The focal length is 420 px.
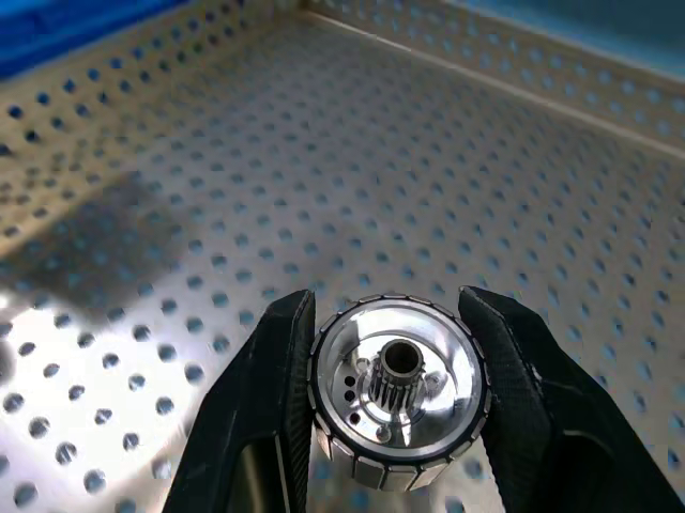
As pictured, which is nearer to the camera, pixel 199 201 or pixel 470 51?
pixel 199 201

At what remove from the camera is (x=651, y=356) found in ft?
0.577

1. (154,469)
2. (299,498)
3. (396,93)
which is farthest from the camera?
(396,93)

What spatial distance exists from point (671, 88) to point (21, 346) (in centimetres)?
37.8

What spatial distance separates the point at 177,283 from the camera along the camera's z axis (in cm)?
18.5

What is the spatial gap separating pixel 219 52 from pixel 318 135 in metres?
0.108

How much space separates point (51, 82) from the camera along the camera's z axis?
22.4 cm

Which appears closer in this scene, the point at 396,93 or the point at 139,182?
the point at 139,182

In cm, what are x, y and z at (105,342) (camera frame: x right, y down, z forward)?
(-9.3, 3.5, 16.8)

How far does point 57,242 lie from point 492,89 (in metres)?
0.270

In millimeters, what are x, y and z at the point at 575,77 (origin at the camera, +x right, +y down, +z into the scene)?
(159, -119, 277)

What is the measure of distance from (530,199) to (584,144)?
2.56 inches

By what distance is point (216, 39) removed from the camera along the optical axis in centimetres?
29.6

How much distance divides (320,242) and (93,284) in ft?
0.335

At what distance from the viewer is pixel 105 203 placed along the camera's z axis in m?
0.209

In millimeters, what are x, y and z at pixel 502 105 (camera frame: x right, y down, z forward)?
(107, -97, 270)

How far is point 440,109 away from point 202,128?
0.146 m

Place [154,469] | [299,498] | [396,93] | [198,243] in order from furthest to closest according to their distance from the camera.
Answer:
1. [396,93]
2. [198,243]
3. [154,469]
4. [299,498]

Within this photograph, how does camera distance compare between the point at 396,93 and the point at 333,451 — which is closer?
the point at 333,451

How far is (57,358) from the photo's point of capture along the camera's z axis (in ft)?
0.537

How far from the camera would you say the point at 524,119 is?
26.3 cm

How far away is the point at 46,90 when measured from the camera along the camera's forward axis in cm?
22.4

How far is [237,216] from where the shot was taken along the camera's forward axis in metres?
0.208
